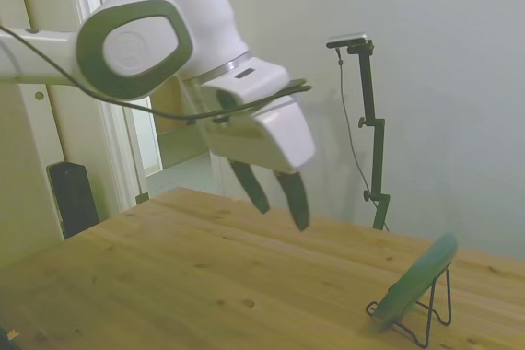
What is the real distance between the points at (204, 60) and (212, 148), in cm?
17.0
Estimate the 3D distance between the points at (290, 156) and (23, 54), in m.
0.32
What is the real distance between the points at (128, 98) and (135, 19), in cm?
7.5
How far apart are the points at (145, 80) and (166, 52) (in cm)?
3.4
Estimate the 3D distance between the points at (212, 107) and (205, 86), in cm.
2.4
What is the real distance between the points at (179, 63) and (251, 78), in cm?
7.6
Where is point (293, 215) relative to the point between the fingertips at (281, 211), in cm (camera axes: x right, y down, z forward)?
0.8, -0.3, -4.8
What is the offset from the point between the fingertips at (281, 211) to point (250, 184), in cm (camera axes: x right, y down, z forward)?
-4.2, -3.5, 1.9
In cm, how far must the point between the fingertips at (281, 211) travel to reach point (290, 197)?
7.1
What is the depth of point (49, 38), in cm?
42.5
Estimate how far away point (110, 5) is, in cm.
35.5
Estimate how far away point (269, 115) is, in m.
0.36
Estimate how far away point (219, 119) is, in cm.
42.9
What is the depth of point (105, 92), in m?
0.36
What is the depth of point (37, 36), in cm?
41.9
